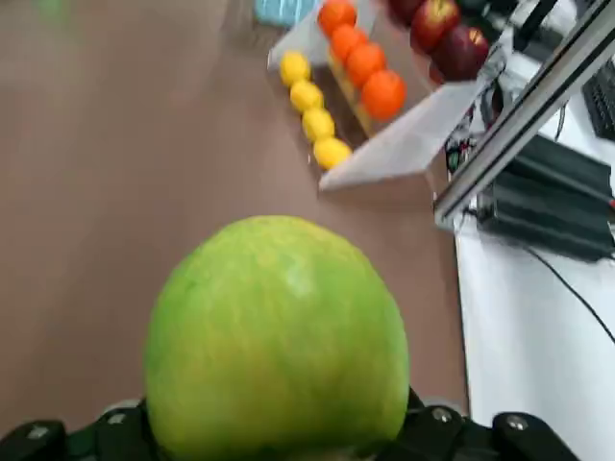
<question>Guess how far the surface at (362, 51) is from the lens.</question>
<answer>63.7 cm</answer>
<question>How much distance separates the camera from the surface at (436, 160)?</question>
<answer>77.9 cm</answer>
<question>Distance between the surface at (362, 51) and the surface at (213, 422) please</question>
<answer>66.9 cm</answer>
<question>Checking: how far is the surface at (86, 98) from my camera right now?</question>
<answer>66.5 cm</answer>
